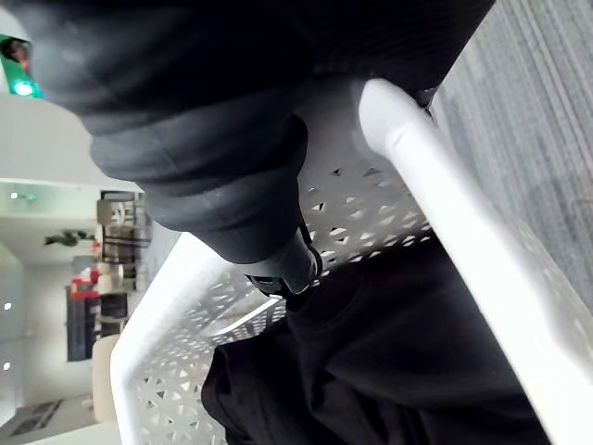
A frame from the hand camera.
> distance from camera to pixel (556, 154) in mm?
527 mm
> What's the distance to pixel (554, 184) from the camera position in mm?
533 mm
> distance from camera to pixel (512, 86) in mm?
558 mm
> Tell me how far it is between pixel (568, 133) and pixel (457, 15). Report lengths in mm.
670 mm
> how far away is pixel (457, 15) from the camera in this shot
Report lengths in mm.
66 mm
> Check whether pixel (568, 133) lies at a greater depth than pixel (359, 184).
yes
> If I'm looking through this camera, how far away is pixel (293, 184) in mm?
64 mm
> Estimate, in the real 3D scene, the distance from pixel (293, 184) to pixel (359, 184). Report lengths in mm.
41 mm
